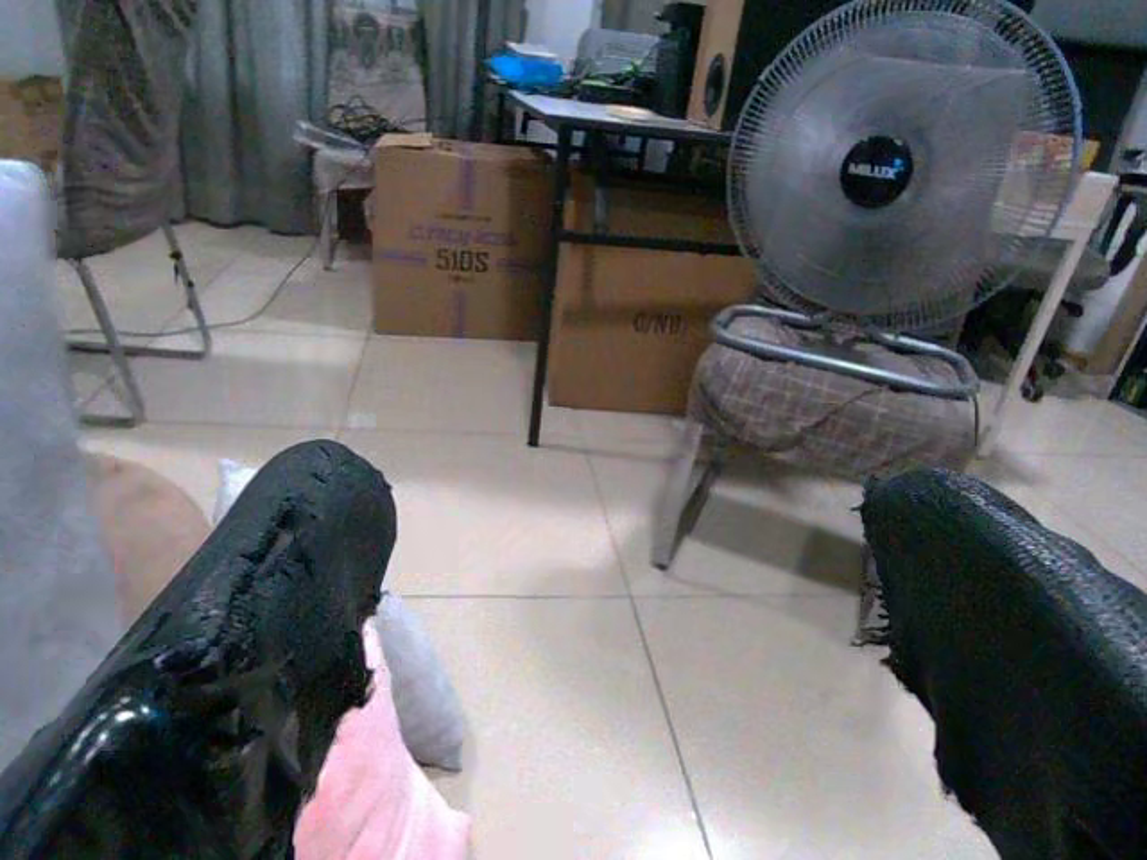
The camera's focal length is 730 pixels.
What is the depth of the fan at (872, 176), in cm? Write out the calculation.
Real size ≈ 46.2 cm
Endpoints: (733, 144), (1054, 219)
Apparent size = √((1054 − 733)² + (219 − 144)²) = 330 px
Distance = focal length × real size / apparent size = 730 × 46.2 / 330 = 102.2 cm
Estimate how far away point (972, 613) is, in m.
0.078
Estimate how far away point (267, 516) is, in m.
0.074
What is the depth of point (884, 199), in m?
1.010
